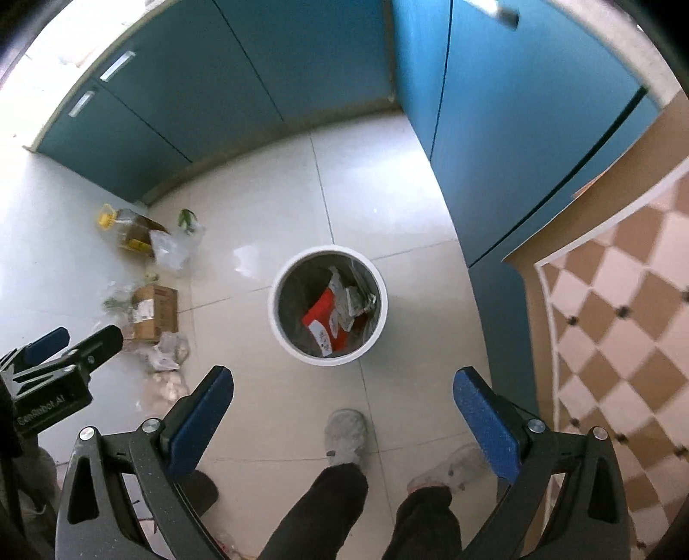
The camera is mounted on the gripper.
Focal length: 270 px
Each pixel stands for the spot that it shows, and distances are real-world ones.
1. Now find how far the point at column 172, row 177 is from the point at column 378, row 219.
approximately 32.8 inches
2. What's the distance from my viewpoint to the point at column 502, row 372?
approximately 19.3 inches
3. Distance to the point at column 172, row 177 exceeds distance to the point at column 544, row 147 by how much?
approximately 25.7 inches
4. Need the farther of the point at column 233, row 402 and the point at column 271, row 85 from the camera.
the point at column 233, row 402
